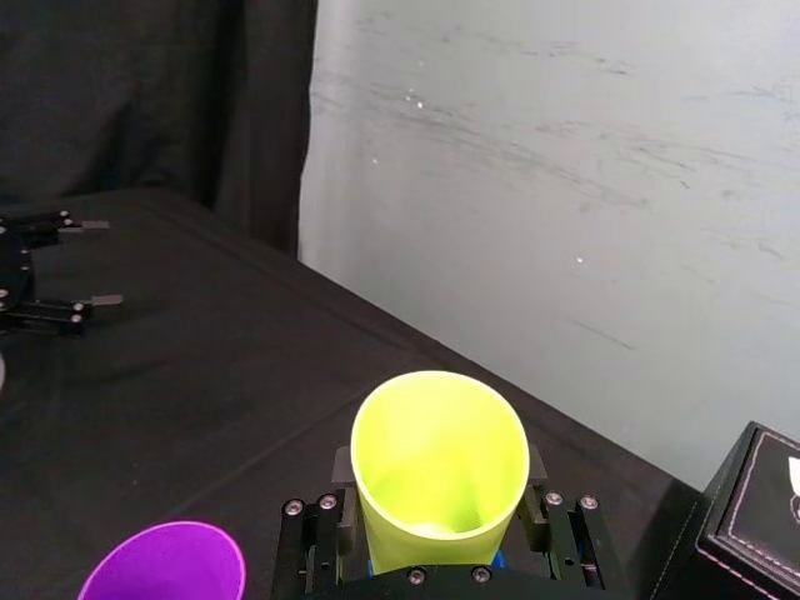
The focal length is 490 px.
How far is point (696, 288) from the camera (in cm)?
57.5
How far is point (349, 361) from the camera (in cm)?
48.1
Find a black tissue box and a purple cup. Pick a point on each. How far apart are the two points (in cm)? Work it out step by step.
Black tissue box: at (738, 549), depth ≈ 23.8 cm
Purple cup: at (184, 559), depth ≈ 23.7 cm
Gap across the image ≈ 27.0 cm
Depth gap = 23.8 - 23.7 = 0.1 cm
Total distance = √(gap across the image² + depth gap²) = √(27.0² + 0.1²) = 27.0 cm
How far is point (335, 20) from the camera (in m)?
0.82
